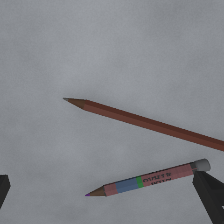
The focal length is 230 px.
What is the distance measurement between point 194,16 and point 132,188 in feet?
0.373

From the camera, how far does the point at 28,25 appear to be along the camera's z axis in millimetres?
117

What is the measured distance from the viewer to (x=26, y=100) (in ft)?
0.443

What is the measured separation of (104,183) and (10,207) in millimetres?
76

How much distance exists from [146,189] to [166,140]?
44 mm

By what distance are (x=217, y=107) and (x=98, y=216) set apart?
121mm

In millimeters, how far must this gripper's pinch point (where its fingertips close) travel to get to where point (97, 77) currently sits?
58

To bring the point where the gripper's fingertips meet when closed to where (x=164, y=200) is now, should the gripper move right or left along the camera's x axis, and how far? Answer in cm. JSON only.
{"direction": "right", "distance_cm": 4.5}

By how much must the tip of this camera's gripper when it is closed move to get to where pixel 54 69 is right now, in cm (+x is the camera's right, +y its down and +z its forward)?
(-2.8, -5.5, 2.5)

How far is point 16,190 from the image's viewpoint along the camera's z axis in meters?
0.165

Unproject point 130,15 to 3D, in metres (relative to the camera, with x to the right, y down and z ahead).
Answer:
(0.010, -0.050, 0.118)

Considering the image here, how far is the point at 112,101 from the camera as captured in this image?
0.456ft

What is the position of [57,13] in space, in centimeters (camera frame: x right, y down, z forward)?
(-2.8, -5.1, 11.6)

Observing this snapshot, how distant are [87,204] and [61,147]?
0.055 m

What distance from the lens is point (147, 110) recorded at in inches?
5.63

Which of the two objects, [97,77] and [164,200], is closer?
[97,77]

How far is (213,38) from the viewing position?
0.126 metres

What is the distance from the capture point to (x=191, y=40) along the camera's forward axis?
0.413 feet

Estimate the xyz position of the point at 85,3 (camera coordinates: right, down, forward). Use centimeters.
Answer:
(-1.3, -5.5, 11.5)

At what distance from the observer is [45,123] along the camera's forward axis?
142mm

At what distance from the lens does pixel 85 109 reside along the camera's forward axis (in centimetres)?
13.3

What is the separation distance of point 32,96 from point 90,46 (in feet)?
0.152
